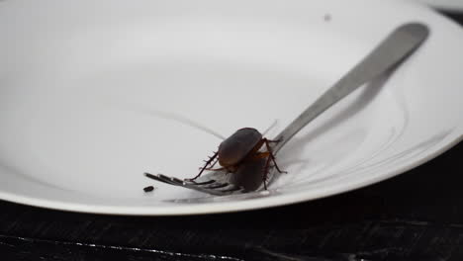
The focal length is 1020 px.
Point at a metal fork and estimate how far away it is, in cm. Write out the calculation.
Location: (326, 100)
Opposite edges: (192, 189), (427, 29)
Size in pixels = √((427 - 192)² + (189 - 29)²) = 284 px
Actual size ≈ 15.1 cm
Depth = focal length × actual size / size in pixels = 1020 × 15.1 / 284 = 54.2 cm
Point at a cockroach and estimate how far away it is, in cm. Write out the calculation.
Location: (243, 158)
Opposite edges: (190, 179), (274, 155)
Size in pixels = √((274 - 190)² + (179 - 155)²) = 87 px
Actual size ≈ 3.9 cm
Depth = focal length × actual size / size in pixels = 1020 × 3.9 / 87 = 45.7 cm
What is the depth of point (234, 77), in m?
0.567
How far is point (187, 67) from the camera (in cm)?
58.5
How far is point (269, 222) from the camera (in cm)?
43.9
